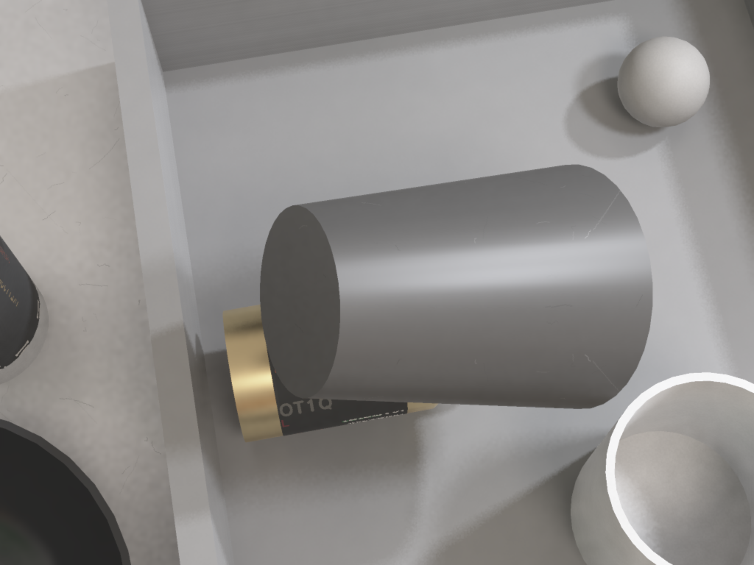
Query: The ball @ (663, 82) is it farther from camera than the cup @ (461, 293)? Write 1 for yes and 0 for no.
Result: 1
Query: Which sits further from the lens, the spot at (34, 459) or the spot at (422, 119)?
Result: The spot at (422, 119)
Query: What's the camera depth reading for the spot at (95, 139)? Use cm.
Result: 56.3 cm
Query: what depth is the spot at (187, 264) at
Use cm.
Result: 51.9 cm
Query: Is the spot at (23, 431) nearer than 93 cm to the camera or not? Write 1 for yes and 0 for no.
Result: 1
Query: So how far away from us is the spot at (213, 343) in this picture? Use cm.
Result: 52.5 cm
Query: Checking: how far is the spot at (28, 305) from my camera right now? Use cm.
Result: 50.0 cm
